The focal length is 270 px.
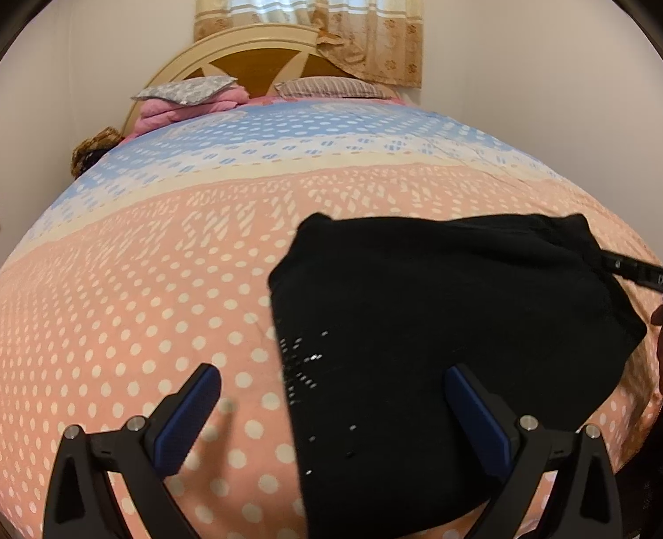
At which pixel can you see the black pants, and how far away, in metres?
(426, 332), 0.122 metres

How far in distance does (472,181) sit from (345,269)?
0.974ft

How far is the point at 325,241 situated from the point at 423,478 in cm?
13.3

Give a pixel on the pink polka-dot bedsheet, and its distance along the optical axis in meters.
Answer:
(141,296), 0.181 meters

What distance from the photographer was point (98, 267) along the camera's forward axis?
21.1 centimetres

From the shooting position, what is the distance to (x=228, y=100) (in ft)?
3.506

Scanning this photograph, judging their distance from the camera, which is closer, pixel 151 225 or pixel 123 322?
pixel 123 322

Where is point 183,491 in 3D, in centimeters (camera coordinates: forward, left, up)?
(8.3, 7.4, -10.8)

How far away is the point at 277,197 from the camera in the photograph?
301mm

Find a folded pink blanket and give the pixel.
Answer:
[172, 115]

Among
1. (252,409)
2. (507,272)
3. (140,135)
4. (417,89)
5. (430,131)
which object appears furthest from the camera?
(417,89)

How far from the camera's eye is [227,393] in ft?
0.426

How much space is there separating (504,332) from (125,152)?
110.0 centimetres

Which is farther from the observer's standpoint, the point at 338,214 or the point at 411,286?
the point at 338,214

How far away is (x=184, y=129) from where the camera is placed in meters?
0.787

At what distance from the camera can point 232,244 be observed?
0.770 ft

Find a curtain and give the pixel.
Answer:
[338,28]

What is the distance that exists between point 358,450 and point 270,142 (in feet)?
1.788

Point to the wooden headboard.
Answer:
(260, 63)

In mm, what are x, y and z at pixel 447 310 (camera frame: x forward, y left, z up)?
(130, -60, -20)

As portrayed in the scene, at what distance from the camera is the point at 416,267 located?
5.84 inches

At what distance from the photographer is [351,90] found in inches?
49.58
